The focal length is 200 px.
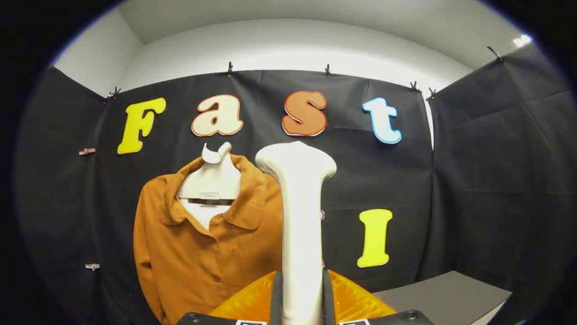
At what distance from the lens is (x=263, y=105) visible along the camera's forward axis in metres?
0.869

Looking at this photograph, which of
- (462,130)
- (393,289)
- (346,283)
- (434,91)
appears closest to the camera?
(346,283)

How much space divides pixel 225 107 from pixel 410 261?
1249 millimetres

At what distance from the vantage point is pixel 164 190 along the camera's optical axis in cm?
36.8

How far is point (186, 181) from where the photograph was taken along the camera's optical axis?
390 millimetres

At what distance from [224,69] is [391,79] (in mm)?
952

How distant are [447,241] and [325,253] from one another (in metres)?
0.635

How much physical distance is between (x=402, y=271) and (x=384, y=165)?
2.088 feet

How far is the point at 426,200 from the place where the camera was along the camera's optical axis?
81.6 cm

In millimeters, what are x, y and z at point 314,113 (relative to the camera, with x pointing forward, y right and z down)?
(858, 113, -251)

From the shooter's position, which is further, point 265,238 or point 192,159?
point 192,159

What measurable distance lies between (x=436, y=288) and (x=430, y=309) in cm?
11.6

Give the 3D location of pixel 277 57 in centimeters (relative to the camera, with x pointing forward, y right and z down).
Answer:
(98.5, -7.6, -68.6)

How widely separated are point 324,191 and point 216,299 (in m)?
0.603

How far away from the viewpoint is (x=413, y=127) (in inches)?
34.94

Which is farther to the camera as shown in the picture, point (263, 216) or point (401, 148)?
point (401, 148)

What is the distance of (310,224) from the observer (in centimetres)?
13.5

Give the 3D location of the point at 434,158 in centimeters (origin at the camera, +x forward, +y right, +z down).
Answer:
(86.2, 77.3, -5.0)

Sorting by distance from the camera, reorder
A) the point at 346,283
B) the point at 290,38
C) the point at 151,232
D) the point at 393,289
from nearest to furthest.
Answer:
1. the point at 346,283
2. the point at 151,232
3. the point at 393,289
4. the point at 290,38

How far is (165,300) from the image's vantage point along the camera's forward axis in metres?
0.280

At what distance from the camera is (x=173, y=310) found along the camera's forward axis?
0.271 meters

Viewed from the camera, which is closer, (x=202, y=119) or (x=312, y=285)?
(x=312, y=285)

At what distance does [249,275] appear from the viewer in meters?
0.318
